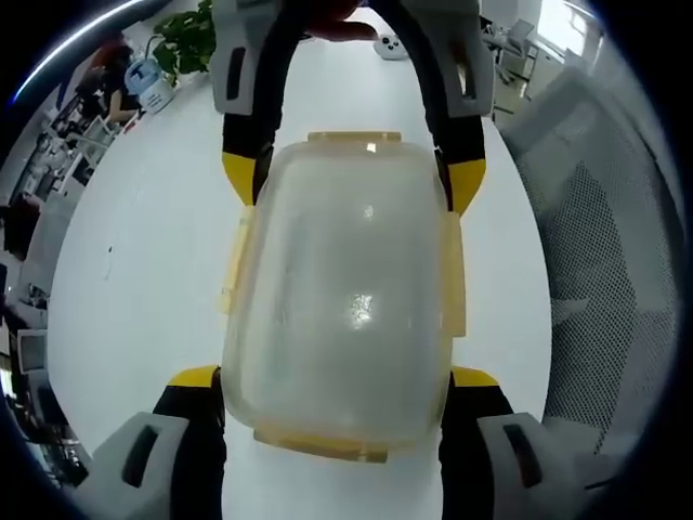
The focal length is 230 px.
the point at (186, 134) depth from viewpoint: 29.8 centimeters
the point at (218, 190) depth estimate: 22.9 centimeters
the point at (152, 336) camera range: 17.7 centimeters
